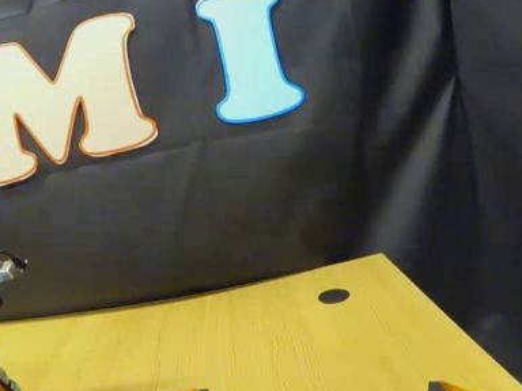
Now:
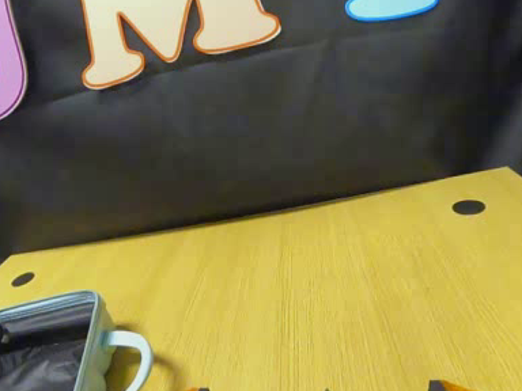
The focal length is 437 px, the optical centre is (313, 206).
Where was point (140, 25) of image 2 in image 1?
[33, 126]
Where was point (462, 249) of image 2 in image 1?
[322, 335]
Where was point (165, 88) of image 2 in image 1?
[56, 187]
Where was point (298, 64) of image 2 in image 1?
[174, 165]
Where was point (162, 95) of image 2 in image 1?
[54, 194]
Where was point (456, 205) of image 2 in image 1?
[322, 294]
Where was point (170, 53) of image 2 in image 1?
[59, 155]
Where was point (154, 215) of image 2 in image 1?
[52, 302]
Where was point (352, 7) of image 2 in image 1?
[223, 109]
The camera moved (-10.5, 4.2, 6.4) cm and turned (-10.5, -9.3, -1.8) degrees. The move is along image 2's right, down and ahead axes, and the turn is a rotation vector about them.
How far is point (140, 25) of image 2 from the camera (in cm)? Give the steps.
Match in image 1: (33, 126)
Lens distortion: too large to triangulate
Depth ≈ 67.1 cm
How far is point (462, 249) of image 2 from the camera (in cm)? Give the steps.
Match in image 1: (322, 335)
Lens distortion: too large to triangulate
Depth ≈ 58.1 cm
